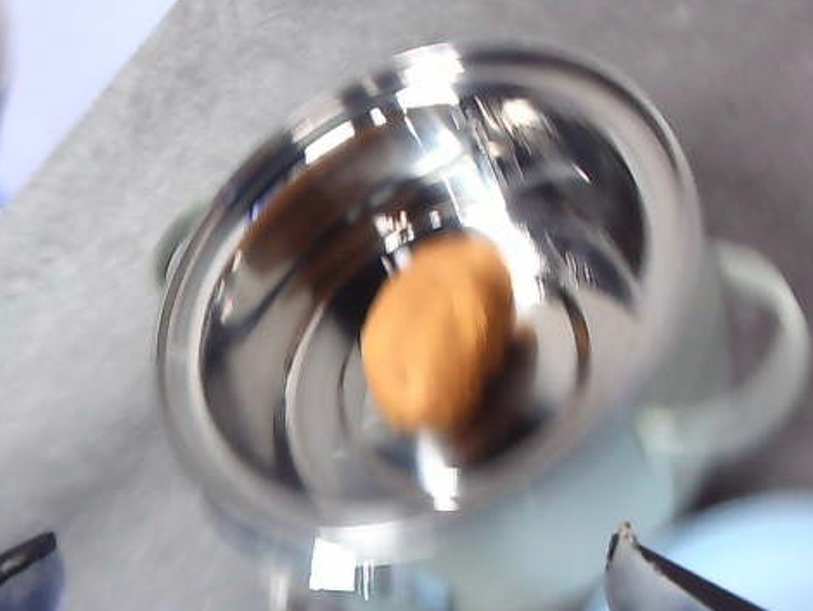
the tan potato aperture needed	7 cm
